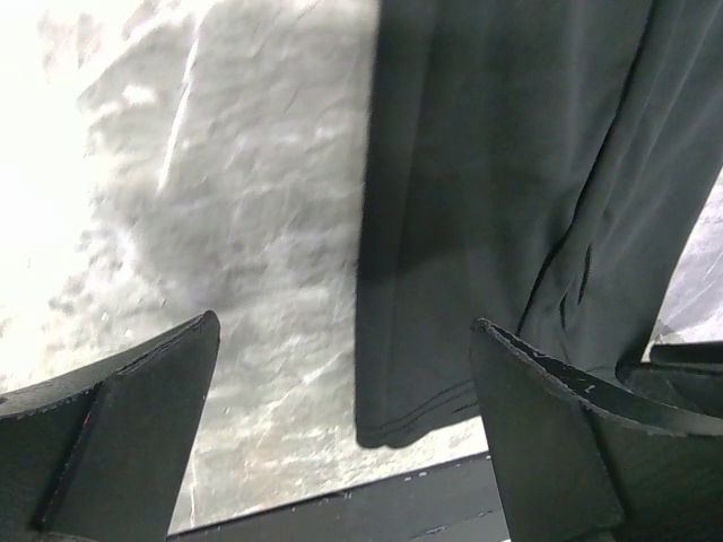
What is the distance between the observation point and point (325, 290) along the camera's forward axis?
192 mm

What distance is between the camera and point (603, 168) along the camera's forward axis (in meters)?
0.21

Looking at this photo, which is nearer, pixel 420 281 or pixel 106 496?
pixel 106 496

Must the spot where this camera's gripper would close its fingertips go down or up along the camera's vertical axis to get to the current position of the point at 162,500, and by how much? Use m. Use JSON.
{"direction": "down", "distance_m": 0.039}

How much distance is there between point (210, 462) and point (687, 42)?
297 millimetres

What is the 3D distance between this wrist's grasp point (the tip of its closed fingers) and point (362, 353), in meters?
0.07

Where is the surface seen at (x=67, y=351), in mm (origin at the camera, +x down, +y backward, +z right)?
(29, -164, -109)

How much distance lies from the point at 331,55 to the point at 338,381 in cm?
14.6

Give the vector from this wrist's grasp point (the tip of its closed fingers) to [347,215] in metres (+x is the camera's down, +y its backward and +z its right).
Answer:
(-0.041, -0.029, 0.001)

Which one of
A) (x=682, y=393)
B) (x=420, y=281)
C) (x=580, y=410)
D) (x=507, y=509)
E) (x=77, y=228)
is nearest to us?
(x=580, y=410)

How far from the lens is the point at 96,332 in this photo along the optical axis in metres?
0.16

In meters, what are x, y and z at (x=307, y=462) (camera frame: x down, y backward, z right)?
(0.104, -0.242, -0.029)

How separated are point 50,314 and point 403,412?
177 mm

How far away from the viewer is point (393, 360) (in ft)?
0.74

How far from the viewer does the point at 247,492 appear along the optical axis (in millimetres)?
237

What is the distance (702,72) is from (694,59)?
11 mm

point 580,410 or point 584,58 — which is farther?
point 584,58

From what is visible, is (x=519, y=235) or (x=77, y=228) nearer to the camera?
(x=77, y=228)

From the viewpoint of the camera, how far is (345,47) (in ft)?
0.49

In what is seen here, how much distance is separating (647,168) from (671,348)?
0.13 m

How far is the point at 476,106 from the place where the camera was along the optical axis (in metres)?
0.17

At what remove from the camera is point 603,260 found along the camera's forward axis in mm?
249

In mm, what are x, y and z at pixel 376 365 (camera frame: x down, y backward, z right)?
(46, -223, 9)

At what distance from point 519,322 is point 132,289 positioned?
19.2cm

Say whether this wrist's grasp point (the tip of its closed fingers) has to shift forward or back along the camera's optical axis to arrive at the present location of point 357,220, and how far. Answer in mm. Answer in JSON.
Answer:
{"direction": "forward", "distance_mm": 32}

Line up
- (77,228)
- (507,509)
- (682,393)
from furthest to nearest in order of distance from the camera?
(682,393)
(77,228)
(507,509)

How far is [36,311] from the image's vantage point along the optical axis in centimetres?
15.3
